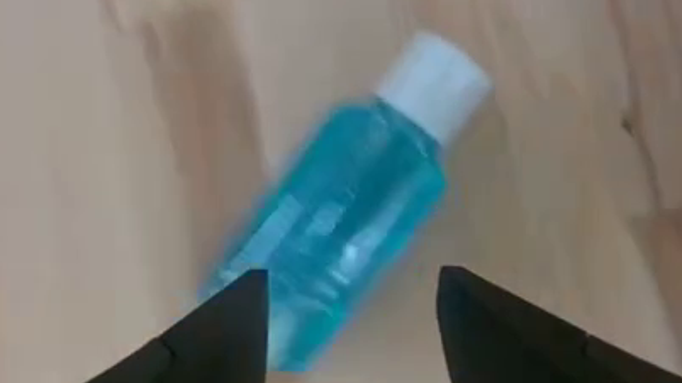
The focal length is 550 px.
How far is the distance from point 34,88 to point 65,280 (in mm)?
60

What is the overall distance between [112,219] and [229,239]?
37 millimetres

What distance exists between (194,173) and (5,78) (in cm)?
7.0

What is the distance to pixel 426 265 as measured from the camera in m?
0.15

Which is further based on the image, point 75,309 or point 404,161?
point 75,309

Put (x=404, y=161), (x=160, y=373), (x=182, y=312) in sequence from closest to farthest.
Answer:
(x=160, y=373) < (x=404, y=161) < (x=182, y=312)

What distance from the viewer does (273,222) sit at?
141mm

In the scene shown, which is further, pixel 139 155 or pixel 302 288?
pixel 139 155

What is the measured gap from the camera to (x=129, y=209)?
0.524 ft

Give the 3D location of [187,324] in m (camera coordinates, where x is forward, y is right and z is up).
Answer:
(0.077, -0.022, -0.019)

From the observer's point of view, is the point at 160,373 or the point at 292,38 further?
the point at 292,38

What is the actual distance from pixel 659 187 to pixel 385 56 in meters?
0.08

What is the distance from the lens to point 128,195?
0.524ft

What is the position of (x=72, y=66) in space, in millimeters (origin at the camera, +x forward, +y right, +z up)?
(163, -82, 38)

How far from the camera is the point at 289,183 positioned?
5.59 inches

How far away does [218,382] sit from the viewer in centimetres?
6.5

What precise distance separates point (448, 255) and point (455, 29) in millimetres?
60

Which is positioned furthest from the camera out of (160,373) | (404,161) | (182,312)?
(182,312)

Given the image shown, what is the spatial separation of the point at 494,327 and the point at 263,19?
0.11 m

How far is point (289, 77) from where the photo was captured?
0.15m

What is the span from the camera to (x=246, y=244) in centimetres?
14.2

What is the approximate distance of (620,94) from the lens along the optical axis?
0.469 feet

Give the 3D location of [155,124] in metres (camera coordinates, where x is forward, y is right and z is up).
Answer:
(0.159, -0.055, 0.020)
